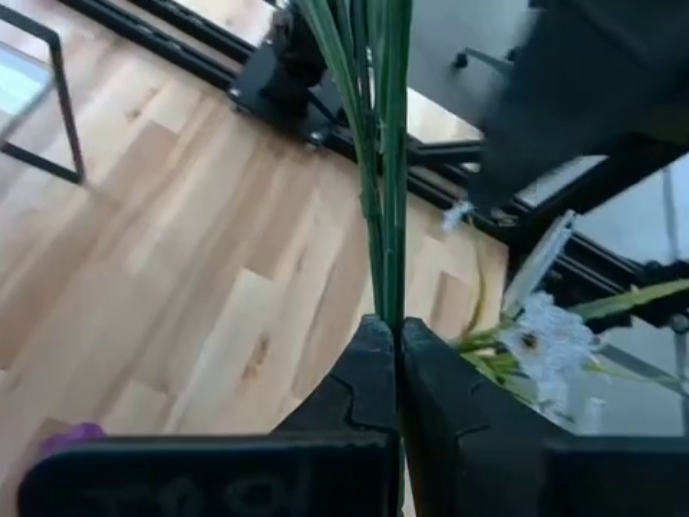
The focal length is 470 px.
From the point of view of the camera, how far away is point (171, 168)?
50.8 centimetres

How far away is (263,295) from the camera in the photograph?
19.22 inches

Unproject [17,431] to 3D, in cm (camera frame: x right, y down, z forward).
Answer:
(-25.6, 13.6, 36.5)

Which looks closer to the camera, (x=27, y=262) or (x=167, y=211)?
(x=27, y=262)

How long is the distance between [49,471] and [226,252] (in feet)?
1.540

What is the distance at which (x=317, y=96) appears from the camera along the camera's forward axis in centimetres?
56.7

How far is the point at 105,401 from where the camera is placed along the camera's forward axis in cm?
39.5

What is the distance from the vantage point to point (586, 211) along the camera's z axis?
21.76 inches

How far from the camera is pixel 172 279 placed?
1.506ft

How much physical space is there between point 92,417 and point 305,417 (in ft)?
1.310

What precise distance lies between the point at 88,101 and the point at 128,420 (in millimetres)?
337

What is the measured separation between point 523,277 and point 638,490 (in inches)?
23.55

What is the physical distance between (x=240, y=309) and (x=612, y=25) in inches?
16.65

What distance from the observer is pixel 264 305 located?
0.484 metres

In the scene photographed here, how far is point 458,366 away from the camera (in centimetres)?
7.9

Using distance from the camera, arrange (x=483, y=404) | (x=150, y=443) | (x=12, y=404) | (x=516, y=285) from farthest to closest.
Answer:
1. (x=516, y=285)
2. (x=12, y=404)
3. (x=483, y=404)
4. (x=150, y=443)

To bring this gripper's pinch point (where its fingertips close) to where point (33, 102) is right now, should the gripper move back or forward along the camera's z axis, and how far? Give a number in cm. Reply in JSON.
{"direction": "forward", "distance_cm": 21.7}

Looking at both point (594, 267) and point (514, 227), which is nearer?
point (514, 227)

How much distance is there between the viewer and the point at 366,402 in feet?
0.218

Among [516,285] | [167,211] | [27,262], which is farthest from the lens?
[516,285]

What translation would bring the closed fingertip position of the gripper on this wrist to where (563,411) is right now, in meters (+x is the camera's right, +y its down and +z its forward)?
(0.111, 0.067, 0.149)

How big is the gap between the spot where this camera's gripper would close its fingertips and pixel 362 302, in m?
0.422

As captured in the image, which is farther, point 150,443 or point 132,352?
point 132,352

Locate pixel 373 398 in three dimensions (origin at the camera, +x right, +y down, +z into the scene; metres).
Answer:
(0.004, 0.021, 0.068)

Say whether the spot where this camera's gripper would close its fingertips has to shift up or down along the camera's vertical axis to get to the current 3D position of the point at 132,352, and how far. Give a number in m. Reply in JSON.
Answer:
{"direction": "down", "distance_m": 0.065}

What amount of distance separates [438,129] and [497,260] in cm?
21.1

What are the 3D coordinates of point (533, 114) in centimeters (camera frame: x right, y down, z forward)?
(4.2, -3.2, 10.2)
